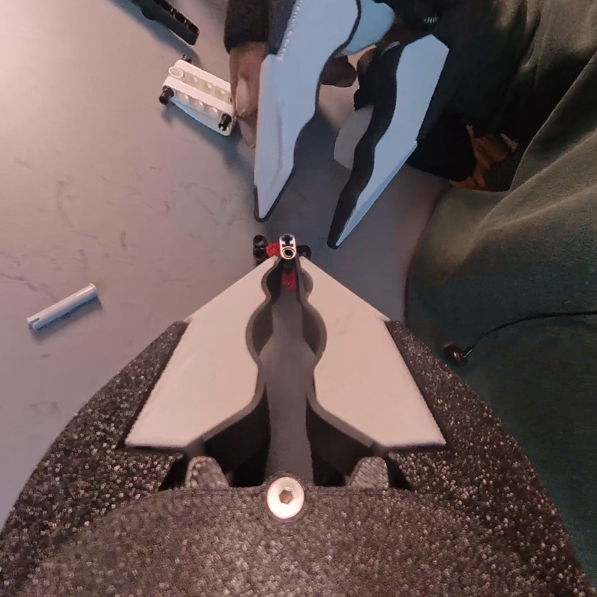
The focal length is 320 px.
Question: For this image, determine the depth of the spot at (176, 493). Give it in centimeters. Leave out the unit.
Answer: 5.2

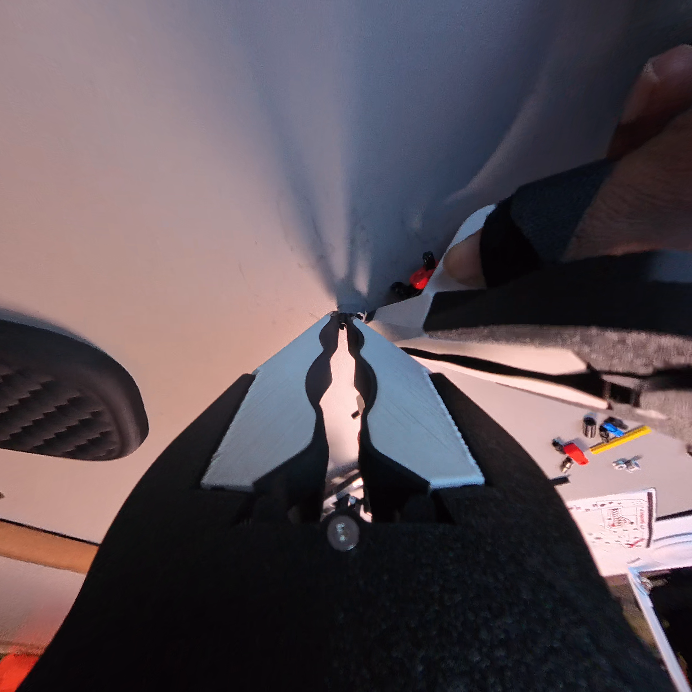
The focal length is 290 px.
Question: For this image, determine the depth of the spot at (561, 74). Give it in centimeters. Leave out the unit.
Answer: 9.8

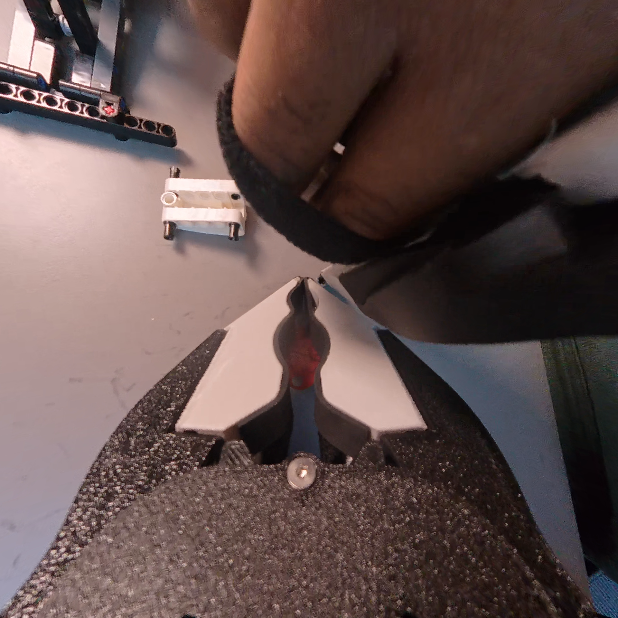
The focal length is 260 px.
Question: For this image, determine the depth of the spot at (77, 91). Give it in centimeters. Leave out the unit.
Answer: 12.1

